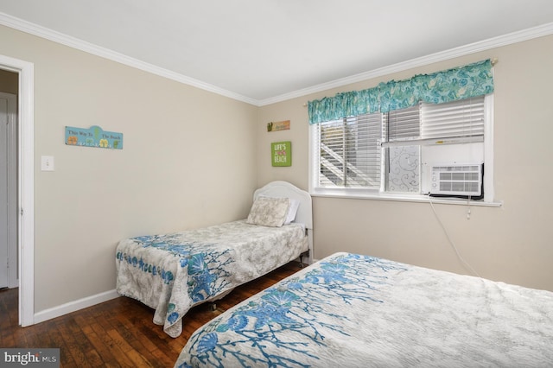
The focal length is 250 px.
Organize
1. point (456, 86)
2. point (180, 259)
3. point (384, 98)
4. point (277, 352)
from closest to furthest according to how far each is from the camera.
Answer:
1. point (277, 352)
2. point (180, 259)
3. point (456, 86)
4. point (384, 98)

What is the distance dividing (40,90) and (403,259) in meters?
3.81

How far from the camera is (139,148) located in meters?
2.72

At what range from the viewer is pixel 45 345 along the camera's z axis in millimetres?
1822

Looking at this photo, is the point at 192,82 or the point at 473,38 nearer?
the point at 473,38

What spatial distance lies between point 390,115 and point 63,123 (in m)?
3.31

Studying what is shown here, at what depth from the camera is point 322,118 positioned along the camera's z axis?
3311 millimetres

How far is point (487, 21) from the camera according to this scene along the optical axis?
1994mm

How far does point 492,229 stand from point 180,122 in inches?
137

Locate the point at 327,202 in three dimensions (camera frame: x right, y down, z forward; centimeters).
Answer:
(69, 25, 333)

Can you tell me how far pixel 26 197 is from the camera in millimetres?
2043

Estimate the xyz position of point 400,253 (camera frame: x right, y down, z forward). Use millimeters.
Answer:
(1370, 768, 2760)

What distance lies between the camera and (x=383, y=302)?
4.28 feet

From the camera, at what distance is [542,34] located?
2072mm

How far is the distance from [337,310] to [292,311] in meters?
0.22

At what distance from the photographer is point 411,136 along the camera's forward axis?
8.98 ft

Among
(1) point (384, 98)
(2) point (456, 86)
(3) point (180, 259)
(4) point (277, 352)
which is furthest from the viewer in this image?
(1) point (384, 98)

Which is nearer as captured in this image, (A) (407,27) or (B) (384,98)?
(A) (407,27)

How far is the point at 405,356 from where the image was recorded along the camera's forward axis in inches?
35.8

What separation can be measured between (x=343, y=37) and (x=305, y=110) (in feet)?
4.36

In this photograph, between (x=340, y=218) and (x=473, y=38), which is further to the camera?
(x=340, y=218)

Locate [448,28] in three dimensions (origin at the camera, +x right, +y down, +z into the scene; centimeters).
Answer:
(145, -130, 210)

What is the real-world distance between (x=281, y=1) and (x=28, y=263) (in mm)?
2864
